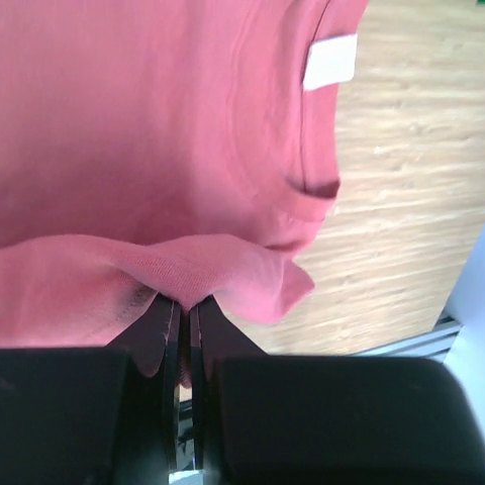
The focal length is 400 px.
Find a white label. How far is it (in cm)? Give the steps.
Position in the image: (331, 56)
Opposite edges: (326, 40), (334, 83)
Span in pixels = √((334 - 326)² + (83 - 40)²) = 44 px
Real span ≈ 2.8 cm
Depth = focal length × real span / span in pixels = 400 × 2.8 / 44 = 25.5 cm
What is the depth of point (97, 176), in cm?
24.2
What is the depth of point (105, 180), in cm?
24.5
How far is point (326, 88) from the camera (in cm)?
26.3
